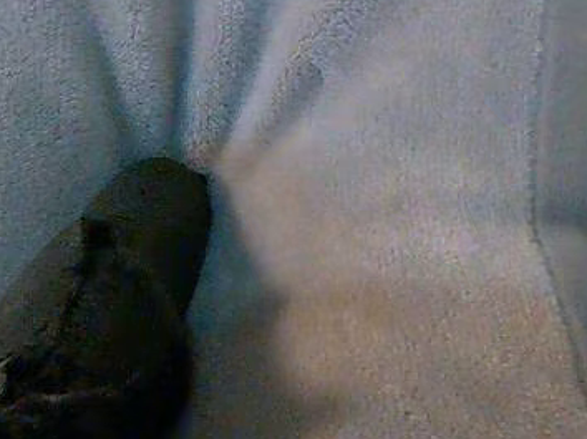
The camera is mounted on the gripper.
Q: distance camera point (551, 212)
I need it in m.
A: 0.082 meters.
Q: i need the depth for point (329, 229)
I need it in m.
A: 0.087 meters.
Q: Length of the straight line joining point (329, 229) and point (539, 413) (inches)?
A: 1.3 inches.
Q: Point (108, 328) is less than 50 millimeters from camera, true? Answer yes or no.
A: No.
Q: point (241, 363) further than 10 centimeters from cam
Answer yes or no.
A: No.
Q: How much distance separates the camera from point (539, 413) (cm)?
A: 7.0 centimeters.
